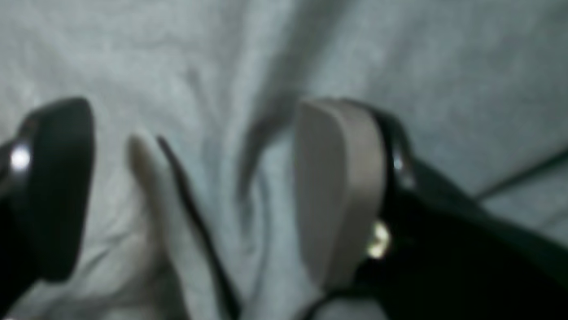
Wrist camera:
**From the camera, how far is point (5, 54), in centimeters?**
15.9 centimeters

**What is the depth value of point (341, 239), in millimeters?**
82 millimeters

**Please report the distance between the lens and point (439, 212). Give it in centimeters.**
7.4 centimeters

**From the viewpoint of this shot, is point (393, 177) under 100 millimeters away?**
yes

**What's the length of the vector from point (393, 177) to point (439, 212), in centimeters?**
0.9 centimeters

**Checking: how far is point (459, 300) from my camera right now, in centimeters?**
7.4 centimeters

